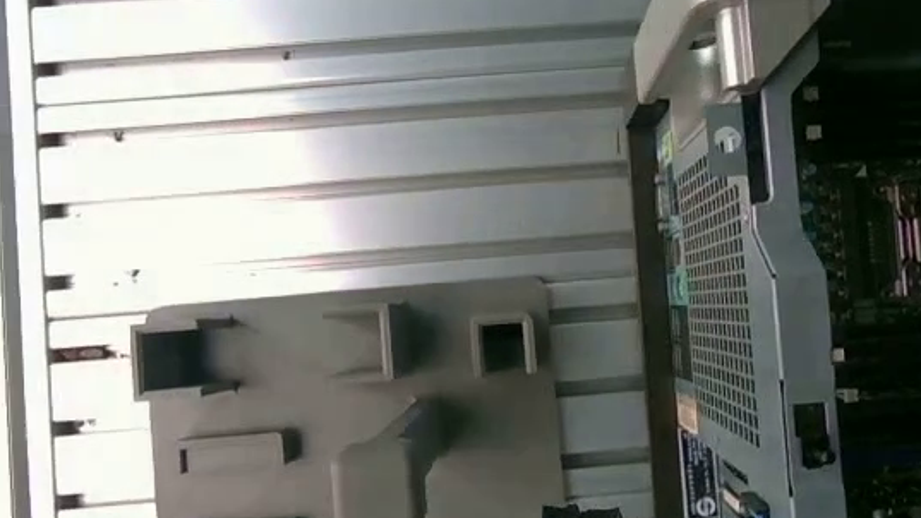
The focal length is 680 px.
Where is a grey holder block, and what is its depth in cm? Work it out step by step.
Position in the image: (379, 474)
Edge pixels: (331, 469), (429, 469)
Size in pixels = 429 - 331 = 98 px
Actual size ~ 3.3 cm
Depth = focal length * actual size / size in pixels = 680 * 3.3 / 98 = 22.9 cm
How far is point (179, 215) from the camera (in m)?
0.374
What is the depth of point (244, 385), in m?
0.364
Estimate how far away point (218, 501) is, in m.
0.360
